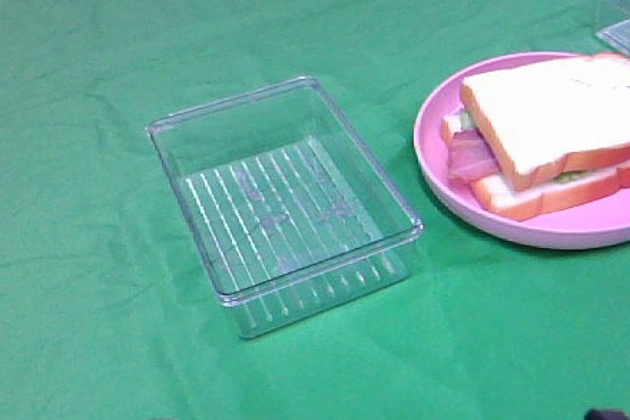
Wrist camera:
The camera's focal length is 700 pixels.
In this image, the depth of the bacon is roughly 50.7 cm.
A grasp on the bacon requires a jaw opening of about 3.0 cm.
